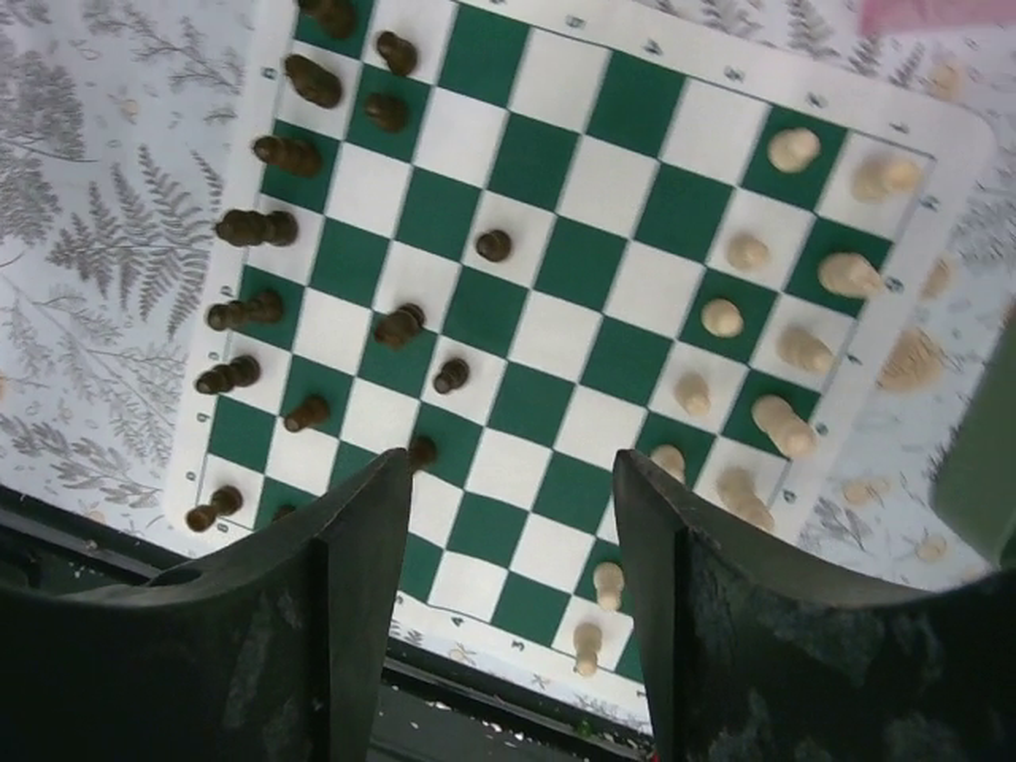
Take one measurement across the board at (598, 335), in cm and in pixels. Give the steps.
Physical size ≈ 33.4 cm
Opposite edges: (225, 191), (849, 432)
Size in pixels = sqrt((849 - 225)^2 + (432 - 191)^2) = 669 px
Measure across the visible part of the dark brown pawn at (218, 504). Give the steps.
Physical size ≈ 3.1 cm
Opposite edges: (188, 523), (238, 493)
Size in pixels = sqrt((238 - 188)^2 + (523 - 493)^2) = 58 px
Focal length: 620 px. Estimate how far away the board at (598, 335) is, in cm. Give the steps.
Distance = focal length * physical size / size in pixels = 620 * 33.4 / 669 = 31.0 cm
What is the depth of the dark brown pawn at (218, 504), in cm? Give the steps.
Distance = focal length * physical size / size in pixels = 620 * 3.1 / 58 = 33.1 cm
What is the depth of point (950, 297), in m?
0.278
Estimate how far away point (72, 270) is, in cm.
34.2
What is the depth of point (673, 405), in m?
0.308
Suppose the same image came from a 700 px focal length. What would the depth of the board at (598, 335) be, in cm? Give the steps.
Distance = focal length * physical size / size in pixels = 700 * 33.4 / 669 = 34.9 cm
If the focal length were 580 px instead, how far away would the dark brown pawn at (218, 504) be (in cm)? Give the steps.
Distance = focal length * physical size / size in pixels = 580 * 3.1 / 58 = 31.0 cm
